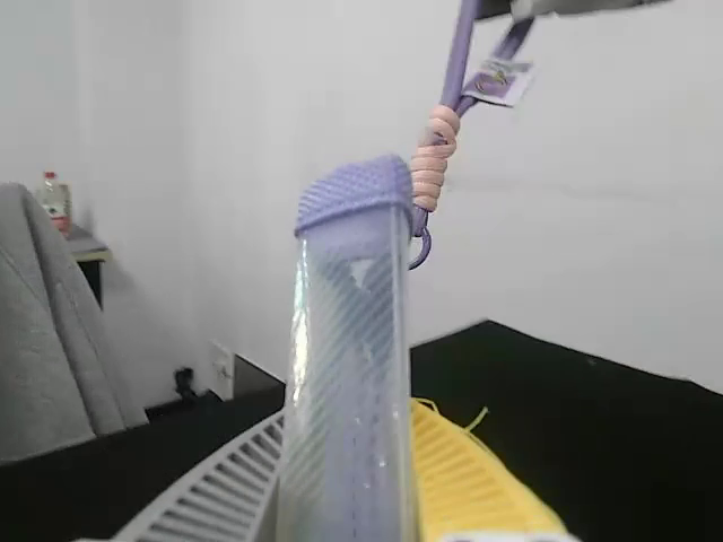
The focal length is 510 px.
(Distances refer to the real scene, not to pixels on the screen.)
The distance from point 713,434 to point 663,268 is 26.4cm.
In camera coordinates, point 158,141 has a depth of 170.0cm.
The camera is separated from point 168,216 by 175.5cm.
Of point 478,332 and point 537,379, nearest the camera position is point 537,379.
Point 205,424 has a depth from the camera of 47.5cm.
In camera coordinates, point 663,268 has a depth of 66.7cm.
Point 713,434 has a depth from the camera of 46.4cm.
The straight-line distance between point 478,332 and point 205,424 is 35.7cm.
